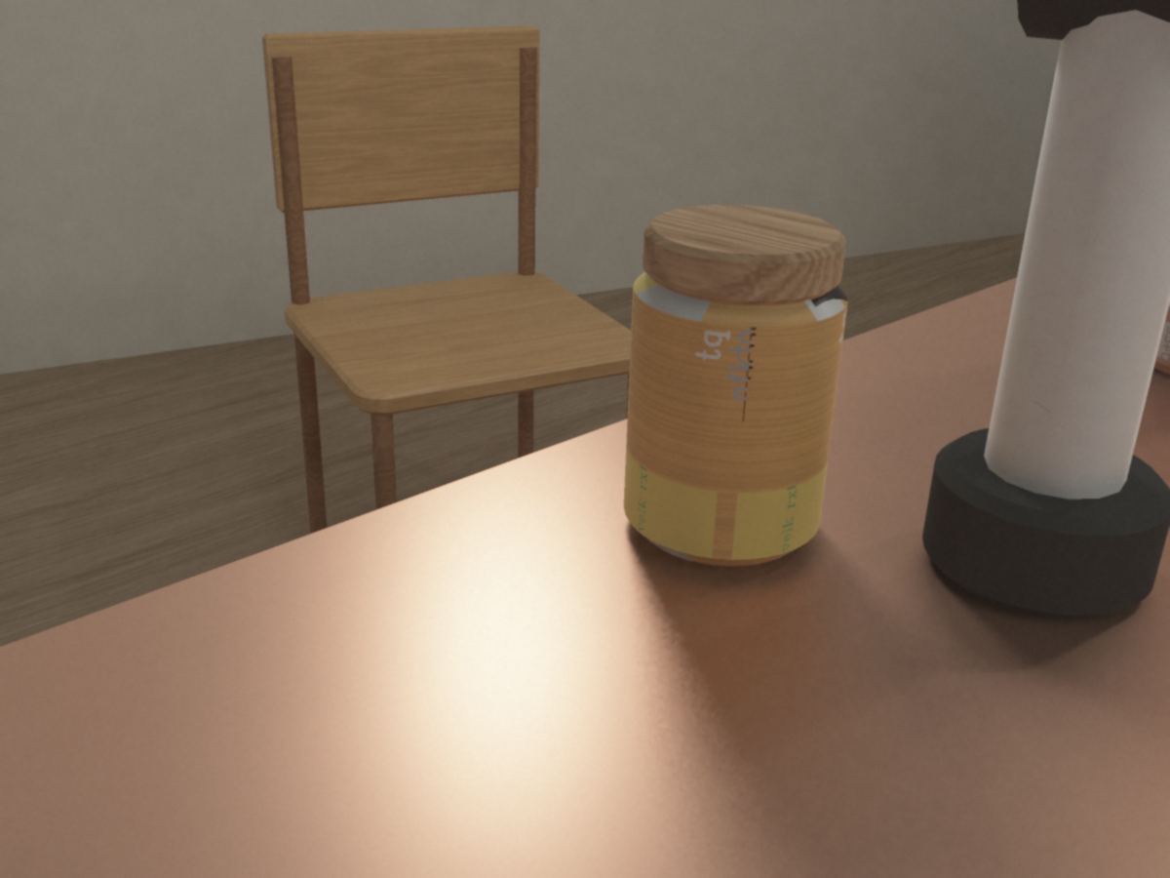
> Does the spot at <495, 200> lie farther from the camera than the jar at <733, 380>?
Yes.
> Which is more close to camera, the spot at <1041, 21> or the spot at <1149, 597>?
The spot at <1041, 21>.
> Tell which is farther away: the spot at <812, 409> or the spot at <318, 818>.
The spot at <812, 409>.
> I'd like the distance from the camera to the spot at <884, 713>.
317 millimeters.
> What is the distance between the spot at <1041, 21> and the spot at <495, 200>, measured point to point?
2880 millimeters.
